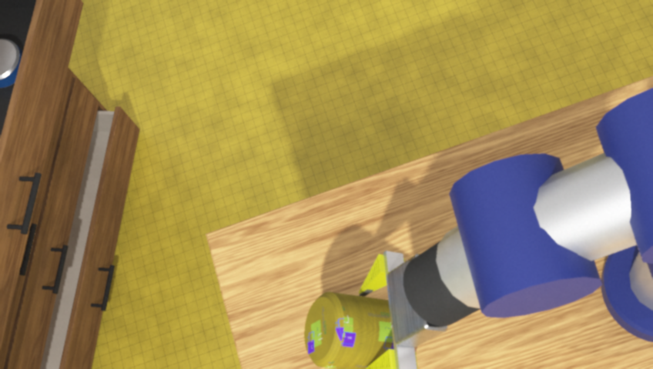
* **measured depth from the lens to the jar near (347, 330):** 87 centimeters.
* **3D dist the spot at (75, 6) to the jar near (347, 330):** 98 centimeters.
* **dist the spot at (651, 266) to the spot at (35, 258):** 131 centimeters.
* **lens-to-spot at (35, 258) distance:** 177 centimeters.
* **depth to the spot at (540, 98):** 200 centimeters.
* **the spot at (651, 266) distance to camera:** 82 centimeters.
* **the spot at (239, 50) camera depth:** 219 centimeters.
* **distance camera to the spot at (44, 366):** 195 centimeters.
